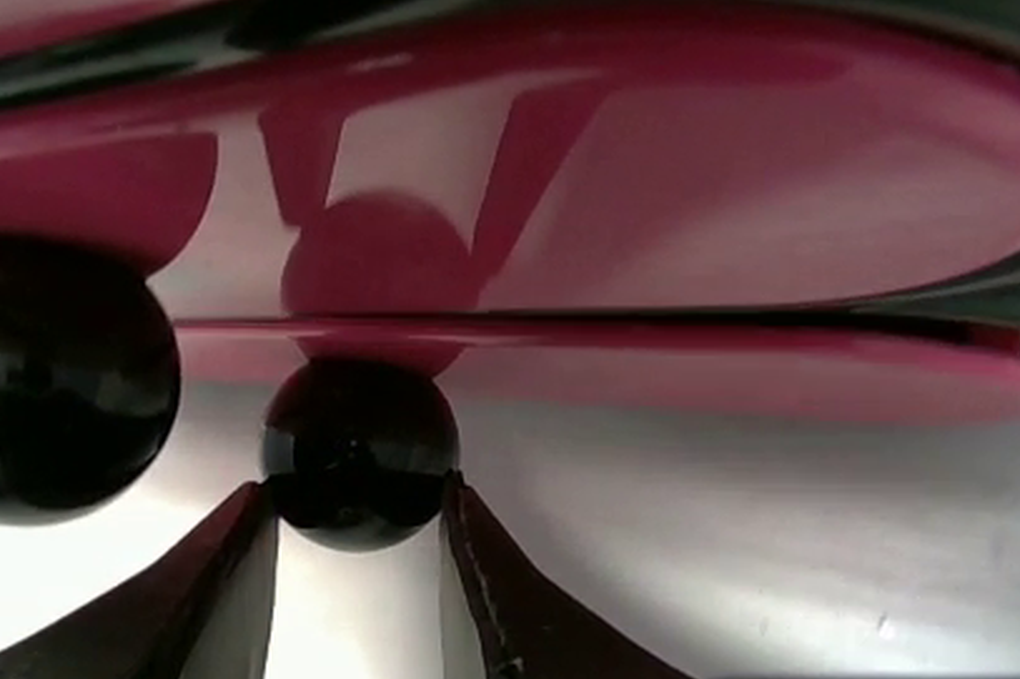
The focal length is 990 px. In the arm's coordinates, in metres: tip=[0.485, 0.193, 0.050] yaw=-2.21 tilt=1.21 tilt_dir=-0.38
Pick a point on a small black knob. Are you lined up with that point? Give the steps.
Small black knob: at (23, 374)
Spot straight below the gripper: (357, 509)
Error right in the image ≈ 0.013 m (as if seen from straight overhead; perspective puts the point's pixel left of the landing spot)
Error up in the image ≈ 0.003 m
Image right, in the arm's axes = (cos(yaw), sin(yaw)) = (cos(-2.21), sin(-2.21)) = (-0.597, -0.803)
Image up, in the arm's axes = (-sin(yaw), cos(yaw)) = (0.803, -0.597)
Move = error right · image right + error up · image up = 0.013 · (-0.597, -0.803) + 0.003 · (0.803, -0.597) = (-0.005, -0.012) m
Target = tip + move = (0.485, 0.193) + (-0.005, -0.012) = (0.480, 0.181) m
Distance to move = √((-0.005)² + (-0.012)²) = 0.013 m
Lined up (within 0.02 m)? 0.013 < 0.02, so yes
